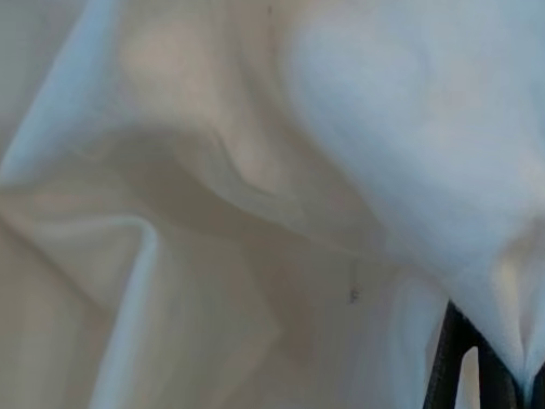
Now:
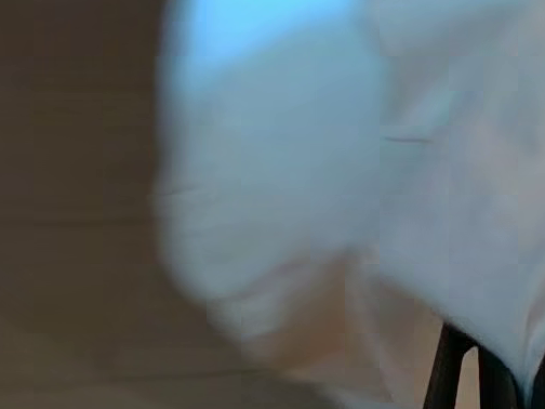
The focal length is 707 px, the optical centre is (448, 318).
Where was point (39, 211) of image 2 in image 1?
out of view
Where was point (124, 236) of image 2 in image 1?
out of view
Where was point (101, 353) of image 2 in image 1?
out of view
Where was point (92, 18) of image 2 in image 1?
out of view
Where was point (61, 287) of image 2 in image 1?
out of view
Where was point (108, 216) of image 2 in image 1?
out of view
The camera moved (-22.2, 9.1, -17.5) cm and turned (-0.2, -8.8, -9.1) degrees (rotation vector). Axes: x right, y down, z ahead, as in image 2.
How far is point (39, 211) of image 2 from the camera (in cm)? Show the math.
Same point in image 1: out of view, so can't triangulate
Depth by eye: about 87.8 cm
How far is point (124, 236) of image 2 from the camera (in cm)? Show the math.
Same point in image 1: out of view, so can't triangulate
Depth by eye: about 89.8 cm
